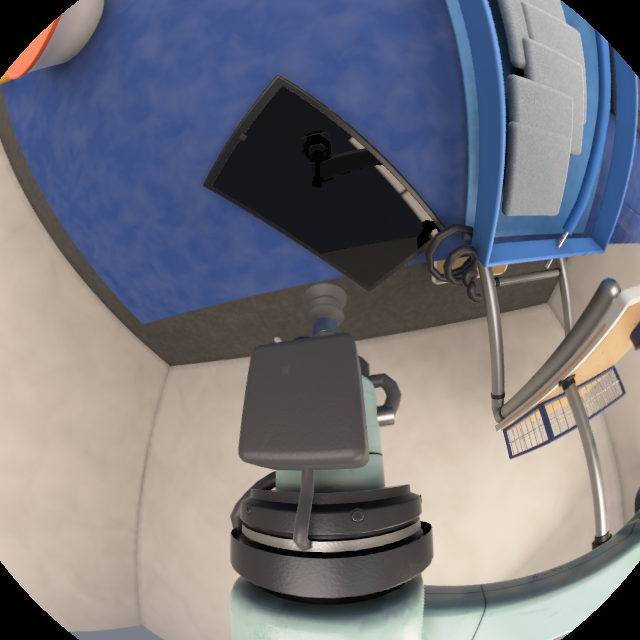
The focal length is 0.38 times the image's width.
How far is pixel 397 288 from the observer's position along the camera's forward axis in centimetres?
142.8

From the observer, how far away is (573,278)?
3.641 ft

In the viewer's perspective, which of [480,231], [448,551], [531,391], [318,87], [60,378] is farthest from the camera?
[60,378]

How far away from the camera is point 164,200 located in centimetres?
28.1

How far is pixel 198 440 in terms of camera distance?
5.127 feet

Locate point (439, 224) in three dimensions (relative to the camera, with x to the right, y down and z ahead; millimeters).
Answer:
(183, -146, 319)

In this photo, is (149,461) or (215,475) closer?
(215,475)

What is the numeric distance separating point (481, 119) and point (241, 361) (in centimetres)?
209.0

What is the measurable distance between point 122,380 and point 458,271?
7.595 ft

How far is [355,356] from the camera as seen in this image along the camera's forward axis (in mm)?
63

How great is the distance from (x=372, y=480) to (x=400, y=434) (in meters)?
1.47

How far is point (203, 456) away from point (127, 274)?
64.32 inches

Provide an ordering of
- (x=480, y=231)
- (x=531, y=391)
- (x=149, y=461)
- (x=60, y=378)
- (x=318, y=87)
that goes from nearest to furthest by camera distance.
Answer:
1. (x=318, y=87)
2. (x=480, y=231)
3. (x=531, y=391)
4. (x=60, y=378)
5. (x=149, y=461)

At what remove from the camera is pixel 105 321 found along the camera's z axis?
4.735 ft

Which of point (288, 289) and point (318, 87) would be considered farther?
point (288, 289)

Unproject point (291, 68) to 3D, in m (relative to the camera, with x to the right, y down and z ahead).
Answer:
(-0.032, -0.285, 0.165)

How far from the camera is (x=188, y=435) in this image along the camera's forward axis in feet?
5.27

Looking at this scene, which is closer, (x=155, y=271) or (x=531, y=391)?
(x=155, y=271)

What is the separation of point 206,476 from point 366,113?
2.00 metres

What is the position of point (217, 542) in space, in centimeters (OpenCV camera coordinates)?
(-68.2, 148.0, 101.3)

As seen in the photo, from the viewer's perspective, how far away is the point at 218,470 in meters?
1.38

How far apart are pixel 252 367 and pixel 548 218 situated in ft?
1.75

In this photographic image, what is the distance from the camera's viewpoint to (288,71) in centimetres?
16.8
